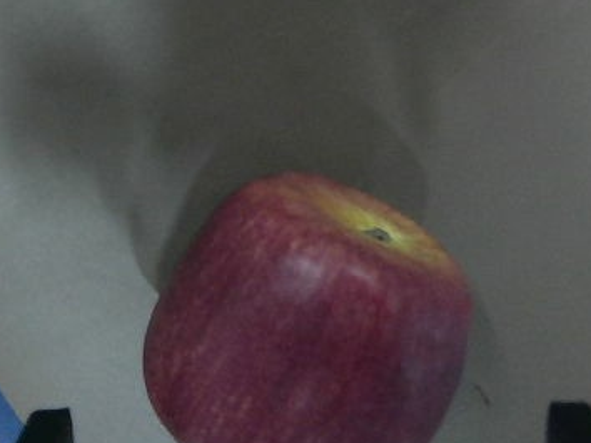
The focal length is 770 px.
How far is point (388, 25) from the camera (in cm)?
21.0
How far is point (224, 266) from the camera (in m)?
0.180
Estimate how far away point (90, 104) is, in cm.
20.3
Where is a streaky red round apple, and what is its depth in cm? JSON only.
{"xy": [304, 343], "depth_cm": 17.2}
